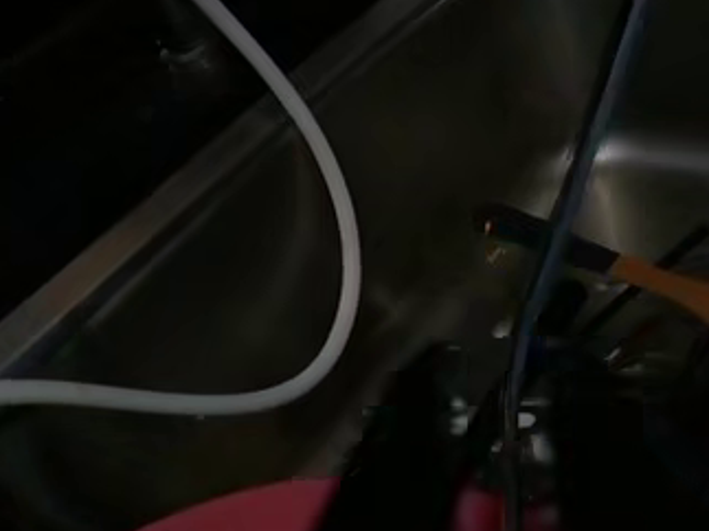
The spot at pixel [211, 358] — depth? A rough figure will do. 50 centimeters
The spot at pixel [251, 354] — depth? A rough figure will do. 53 centimeters
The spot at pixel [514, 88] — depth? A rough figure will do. 64 centimeters
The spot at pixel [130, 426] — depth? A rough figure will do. 43 centimeters
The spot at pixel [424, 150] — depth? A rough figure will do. 61 centimeters
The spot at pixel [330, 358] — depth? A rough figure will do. 51 centimeters
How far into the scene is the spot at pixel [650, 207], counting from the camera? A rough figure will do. 63 centimeters
